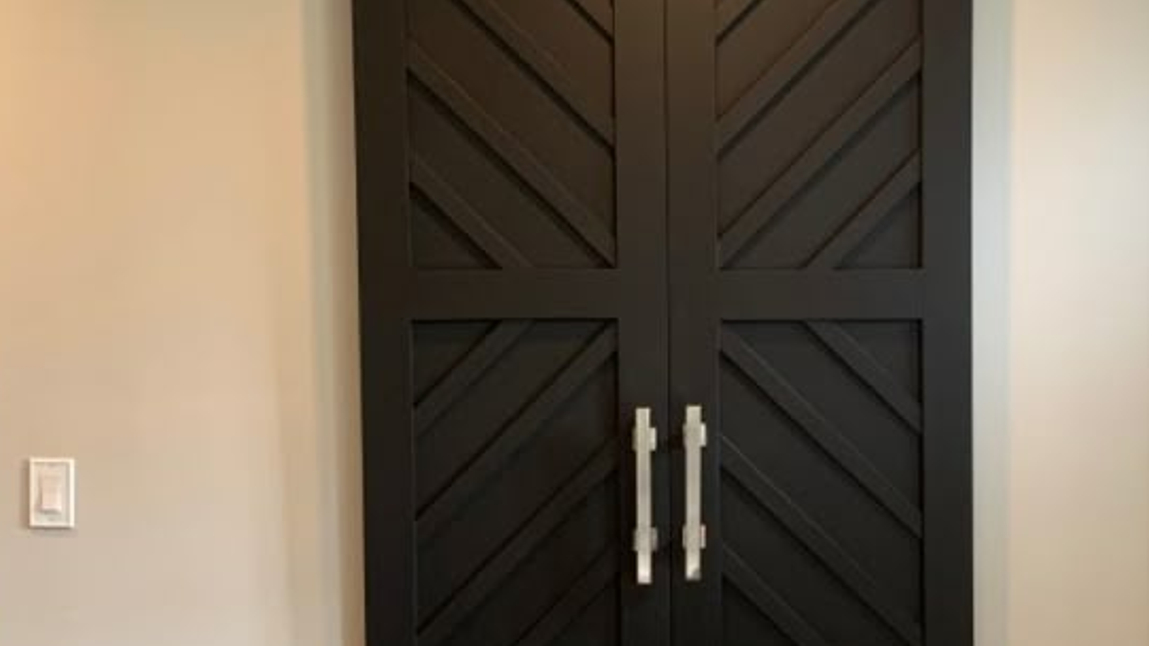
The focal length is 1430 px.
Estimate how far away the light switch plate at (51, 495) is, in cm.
252.7
